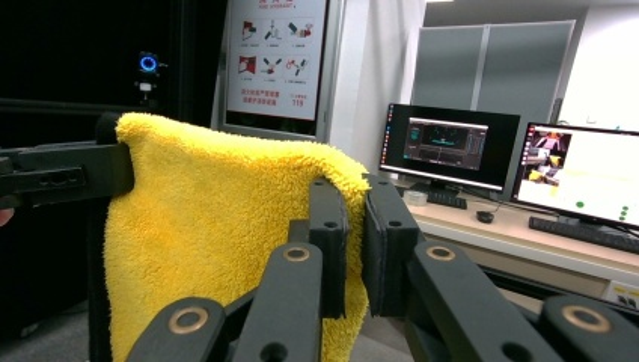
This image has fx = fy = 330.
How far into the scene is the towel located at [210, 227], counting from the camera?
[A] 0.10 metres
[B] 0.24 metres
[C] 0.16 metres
[C] 0.16 metres

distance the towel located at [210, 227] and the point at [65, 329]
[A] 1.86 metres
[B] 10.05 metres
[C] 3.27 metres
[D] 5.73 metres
[A] 1.86 metres

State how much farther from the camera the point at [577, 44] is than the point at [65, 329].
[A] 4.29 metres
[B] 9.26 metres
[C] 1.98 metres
[C] 1.98 metres

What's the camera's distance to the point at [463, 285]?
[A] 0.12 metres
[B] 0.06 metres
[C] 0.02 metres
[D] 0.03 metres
[B] 0.06 metres

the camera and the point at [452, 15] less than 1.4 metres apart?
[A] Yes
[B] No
[B] No

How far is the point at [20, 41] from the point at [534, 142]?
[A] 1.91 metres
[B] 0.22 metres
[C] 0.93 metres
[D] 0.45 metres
[A] 1.91 metres

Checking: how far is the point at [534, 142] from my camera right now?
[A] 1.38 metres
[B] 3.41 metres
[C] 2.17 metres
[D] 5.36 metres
[A] 1.38 metres

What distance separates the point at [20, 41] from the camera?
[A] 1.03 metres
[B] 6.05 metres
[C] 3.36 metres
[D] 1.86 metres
[A] 1.03 metres

